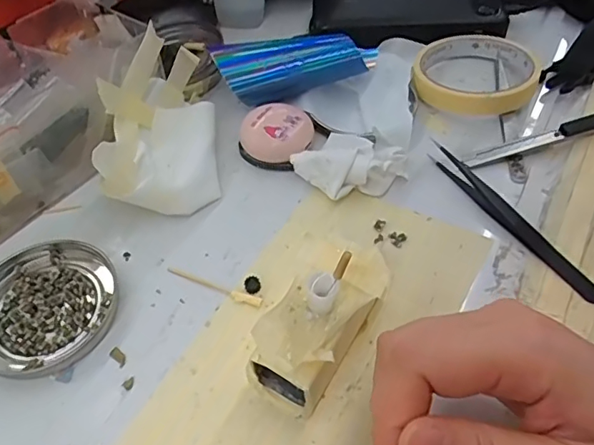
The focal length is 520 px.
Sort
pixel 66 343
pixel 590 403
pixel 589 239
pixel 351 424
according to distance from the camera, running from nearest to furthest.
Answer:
1. pixel 590 403
2. pixel 351 424
3. pixel 66 343
4. pixel 589 239

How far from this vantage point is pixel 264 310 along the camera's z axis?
27.8 centimetres

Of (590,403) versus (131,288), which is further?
(131,288)

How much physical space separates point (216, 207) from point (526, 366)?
8.16 inches

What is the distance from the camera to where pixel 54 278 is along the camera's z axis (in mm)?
291

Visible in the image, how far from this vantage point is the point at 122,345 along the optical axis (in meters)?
0.268

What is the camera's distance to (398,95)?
0.377 meters

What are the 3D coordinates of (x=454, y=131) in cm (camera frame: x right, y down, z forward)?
(11.0, -6.4, 36.2)

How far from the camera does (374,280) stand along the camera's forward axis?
9.70 inches

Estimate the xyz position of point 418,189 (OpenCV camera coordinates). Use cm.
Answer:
(7.8, -2.1, 33.4)

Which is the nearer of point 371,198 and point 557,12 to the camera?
point 371,198

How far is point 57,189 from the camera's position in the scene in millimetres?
331

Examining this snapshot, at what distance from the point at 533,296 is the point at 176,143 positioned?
233mm

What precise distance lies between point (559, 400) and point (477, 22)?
328 millimetres

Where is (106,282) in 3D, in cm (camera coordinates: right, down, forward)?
(-10.7, 3.3, 29.0)

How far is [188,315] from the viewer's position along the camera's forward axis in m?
0.277

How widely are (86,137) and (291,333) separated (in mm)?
197

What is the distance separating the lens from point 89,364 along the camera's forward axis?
261mm

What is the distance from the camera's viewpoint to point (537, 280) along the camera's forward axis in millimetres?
284

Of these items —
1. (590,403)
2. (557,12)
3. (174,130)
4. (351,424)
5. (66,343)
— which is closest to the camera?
(590,403)

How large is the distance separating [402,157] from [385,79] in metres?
0.086

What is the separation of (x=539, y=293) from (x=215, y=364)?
17.4cm
